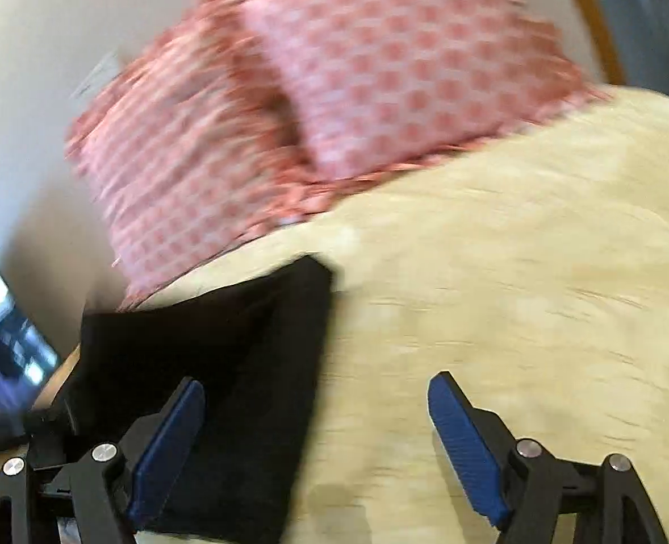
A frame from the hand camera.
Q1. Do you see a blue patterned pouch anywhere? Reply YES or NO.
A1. NO

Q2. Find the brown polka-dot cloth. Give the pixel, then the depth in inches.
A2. I don't see the brown polka-dot cloth anywhere in the frame.

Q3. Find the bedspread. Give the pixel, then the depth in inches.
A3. column 546, row 286, 6 inches

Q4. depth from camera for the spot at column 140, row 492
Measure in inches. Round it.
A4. 2 inches, roughly.

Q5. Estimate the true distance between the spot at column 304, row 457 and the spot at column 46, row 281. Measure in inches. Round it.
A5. Roughly 46 inches in a straight line.

